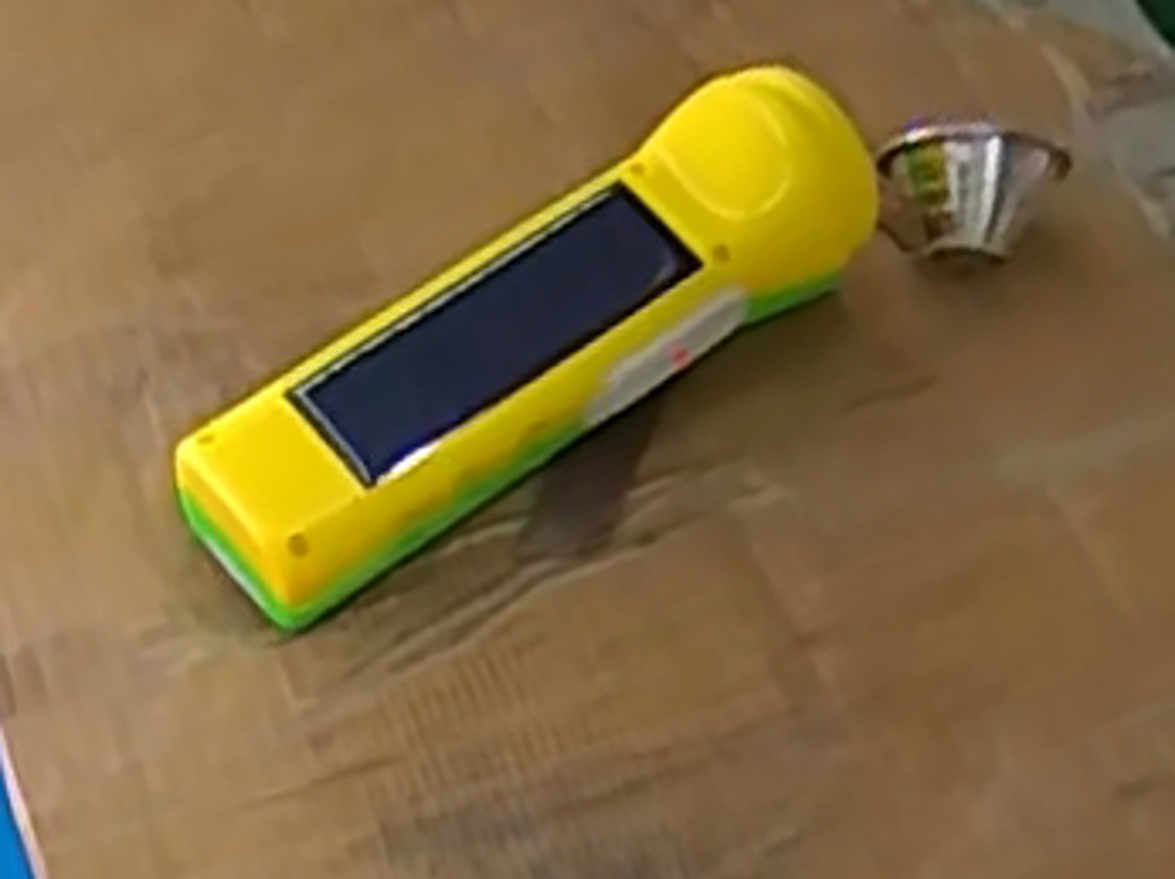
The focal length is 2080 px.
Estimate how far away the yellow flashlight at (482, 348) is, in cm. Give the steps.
Opposite edges: (207, 552), (855, 122)
Real span ≈ 16.9 cm
Apparent span = sqrt((855 - 207)^2 + (552 - 122)^2) = 778 px
Distance from the camera = focal length * real span / apparent span = 2080 * 16.9 / 778 = 45.2 cm
